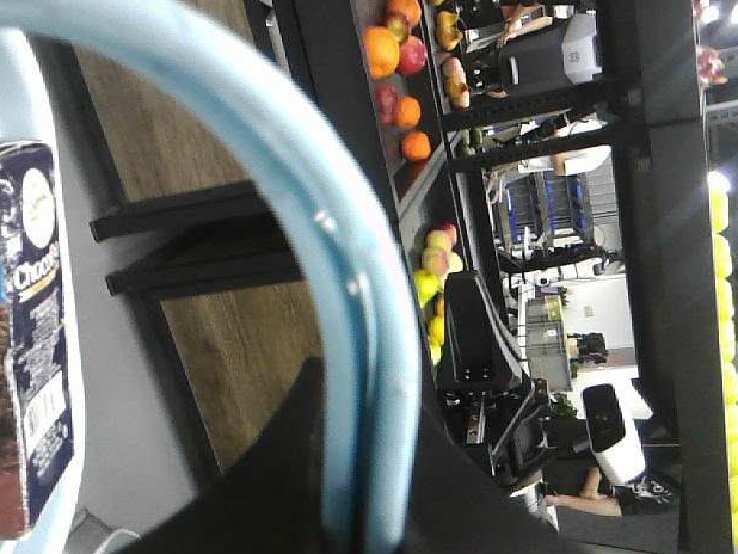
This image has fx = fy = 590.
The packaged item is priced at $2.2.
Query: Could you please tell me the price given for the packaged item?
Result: The packaged item is priced at $2.2.
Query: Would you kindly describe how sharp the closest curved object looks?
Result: Slightly blurry and out of focus.
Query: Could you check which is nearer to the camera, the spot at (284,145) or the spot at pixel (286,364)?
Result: the spot at (284,145)
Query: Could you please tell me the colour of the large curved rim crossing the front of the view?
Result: The large curved rim is light blue.
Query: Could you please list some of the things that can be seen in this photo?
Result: There is a dark package with a label, a curved rim, assorted fruit, dark shelving frames, robotic equipment and part of a person in view.
